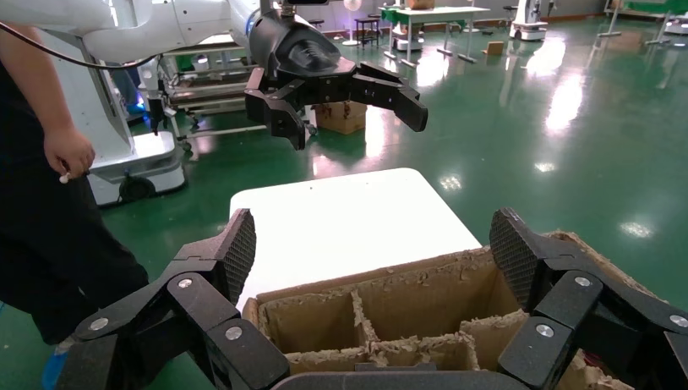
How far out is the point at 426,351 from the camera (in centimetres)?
33.3

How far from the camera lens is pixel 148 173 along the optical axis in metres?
2.483

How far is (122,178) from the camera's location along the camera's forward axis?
2425 millimetres

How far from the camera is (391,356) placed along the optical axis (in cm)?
32.9

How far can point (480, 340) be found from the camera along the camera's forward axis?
0.357m
